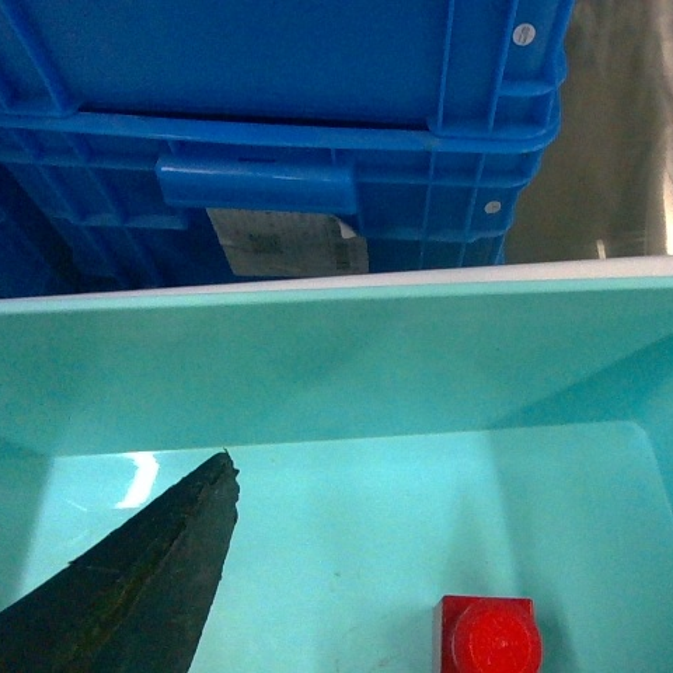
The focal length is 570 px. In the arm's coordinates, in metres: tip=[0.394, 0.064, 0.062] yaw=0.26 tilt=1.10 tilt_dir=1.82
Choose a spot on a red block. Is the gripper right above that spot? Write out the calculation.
Red block: at (491, 635)
Going straight down, the gripper lands at: (429, 604)
Gap right in the image ≈ 0.015 m
Gap up in the image ≈ -0.017 m
Image right, in the arm's axes = (cos(yaw), sin(yaw)) = (cos(0.26), sin(0.26)) = (0.966, 0.257)
Image up, in the arm's axes = (-sin(yaw), cos(yaw)) = (-0.257, 0.966)
Move = gap right * image right + gap up * image up = 0.015 * (0.966, 0.257) + (-0.017) * (-0.257, 0.966) = (0.019, -0.013) m
Target = tip + move = (0.394, 0.064) + (0.019, -0.013) = (0.413, 0.051) m
Distance to move = sqrt(0.019^2 + (-0.013)^2) = 0.023 m
Lined up (within 0.02 m)? 0.023 >= 0.02, so no
